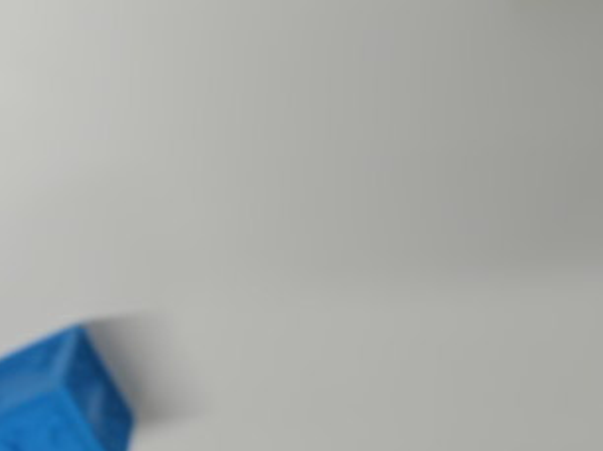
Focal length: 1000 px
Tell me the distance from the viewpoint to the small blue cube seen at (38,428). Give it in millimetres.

approximately 375 millimetres

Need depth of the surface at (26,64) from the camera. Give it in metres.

approximately 0.380 metres

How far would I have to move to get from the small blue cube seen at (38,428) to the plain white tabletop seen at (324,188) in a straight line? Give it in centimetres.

approximately 14.7 centimetres

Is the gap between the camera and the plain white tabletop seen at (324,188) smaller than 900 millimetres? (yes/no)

yes

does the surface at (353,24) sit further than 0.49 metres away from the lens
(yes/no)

no

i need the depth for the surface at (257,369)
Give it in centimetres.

approximately 42.7 centimetres

